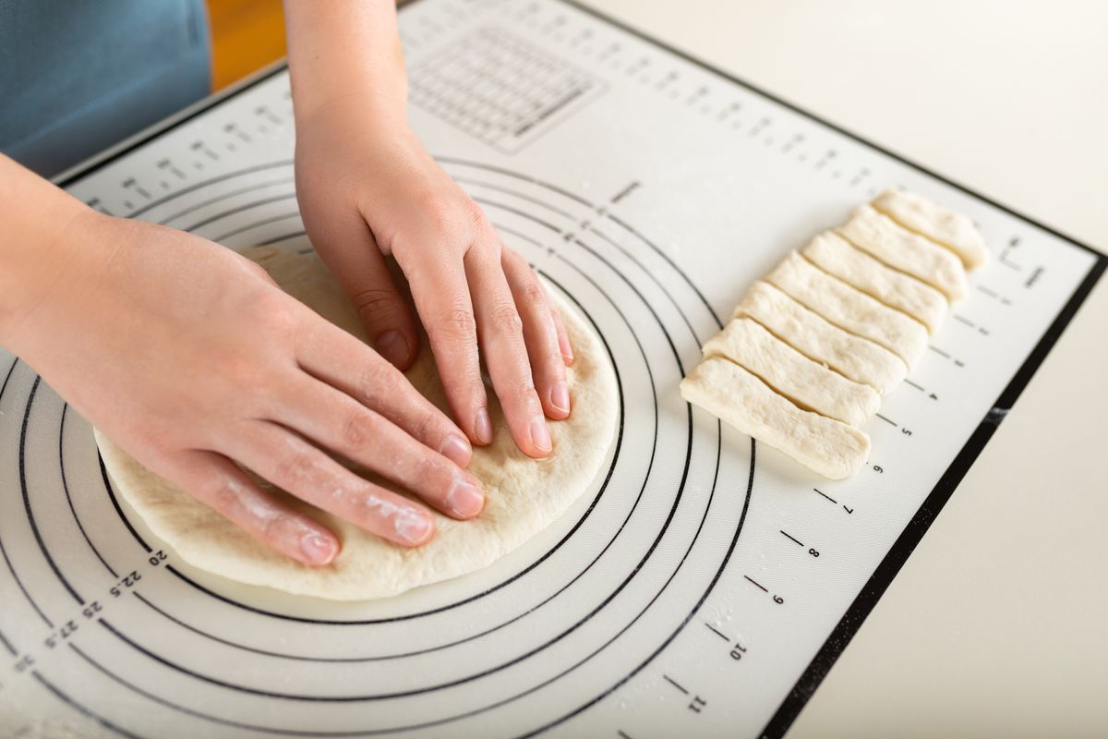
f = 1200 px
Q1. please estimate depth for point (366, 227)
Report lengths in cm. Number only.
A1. 49.2

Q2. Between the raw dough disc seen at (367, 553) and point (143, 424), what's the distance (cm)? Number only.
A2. 9.0

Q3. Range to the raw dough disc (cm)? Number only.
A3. 43.4

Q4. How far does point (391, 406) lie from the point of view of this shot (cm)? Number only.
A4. 43.4

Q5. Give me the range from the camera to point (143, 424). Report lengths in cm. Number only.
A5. 41.7

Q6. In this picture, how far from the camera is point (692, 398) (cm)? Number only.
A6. 49.9

